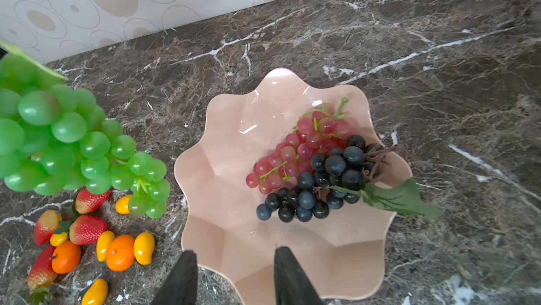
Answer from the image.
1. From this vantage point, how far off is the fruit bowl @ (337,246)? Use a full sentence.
The photo places the fruit bowl @ (337,246) at a depth of 245 millimetres.
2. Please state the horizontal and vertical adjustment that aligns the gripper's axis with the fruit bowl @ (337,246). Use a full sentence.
The in-plane displacement from the gripper axis to the fruit bowl @ (337,246) amounts to 108 millimetres right and 127 millimetres down.
